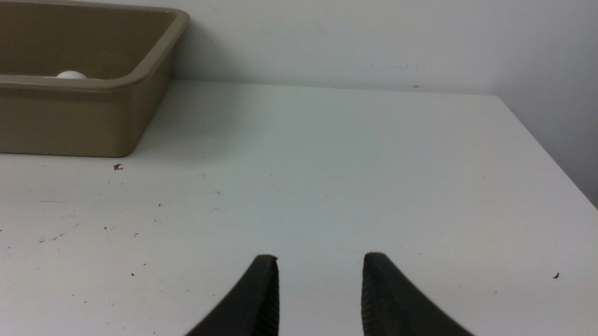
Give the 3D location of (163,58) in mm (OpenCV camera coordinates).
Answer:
(-139, -113, 409)

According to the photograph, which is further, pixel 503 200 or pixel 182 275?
pixel 503 200

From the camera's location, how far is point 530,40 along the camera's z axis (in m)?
0.56

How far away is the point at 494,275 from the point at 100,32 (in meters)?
0.51

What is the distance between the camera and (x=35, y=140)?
0.40 m

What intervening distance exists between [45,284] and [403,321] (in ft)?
0.97

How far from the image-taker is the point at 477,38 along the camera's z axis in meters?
0.56

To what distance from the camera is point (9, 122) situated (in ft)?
1.24

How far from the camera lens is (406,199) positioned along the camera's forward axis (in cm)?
39.8

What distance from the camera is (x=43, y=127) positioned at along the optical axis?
0.38m

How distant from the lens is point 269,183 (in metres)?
0.41

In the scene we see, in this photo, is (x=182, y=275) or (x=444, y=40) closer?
(x=182, y=275)

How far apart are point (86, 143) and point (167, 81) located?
15.7cm

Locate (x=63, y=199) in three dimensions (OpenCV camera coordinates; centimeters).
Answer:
(-21.0, 2.0, 36.6)

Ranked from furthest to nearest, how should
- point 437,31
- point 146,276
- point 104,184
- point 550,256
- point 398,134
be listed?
point 437,31 → point 398,134 → point 104,184 → point 550,256 → point 146,276

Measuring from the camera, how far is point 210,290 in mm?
299

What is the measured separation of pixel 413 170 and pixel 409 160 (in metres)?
0.02

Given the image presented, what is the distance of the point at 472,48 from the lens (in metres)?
0.57

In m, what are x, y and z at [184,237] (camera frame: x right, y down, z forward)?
(-0.098, 0.050, 0.339)

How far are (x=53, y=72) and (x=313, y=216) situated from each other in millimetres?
407

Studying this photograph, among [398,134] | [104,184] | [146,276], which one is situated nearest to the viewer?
[146,276]

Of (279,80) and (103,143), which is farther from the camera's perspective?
(279,80)

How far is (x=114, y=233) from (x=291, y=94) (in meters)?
0.30
